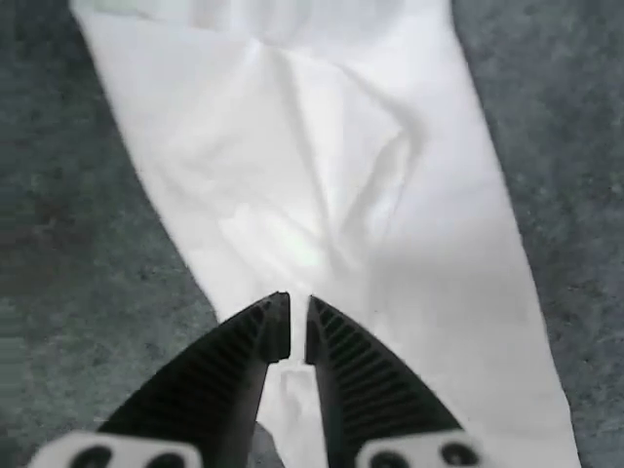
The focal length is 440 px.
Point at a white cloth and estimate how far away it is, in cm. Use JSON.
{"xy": [308, 143], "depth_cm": 16.2}
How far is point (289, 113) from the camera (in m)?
0.157
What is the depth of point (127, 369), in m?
0.206
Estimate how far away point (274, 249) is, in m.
0.170
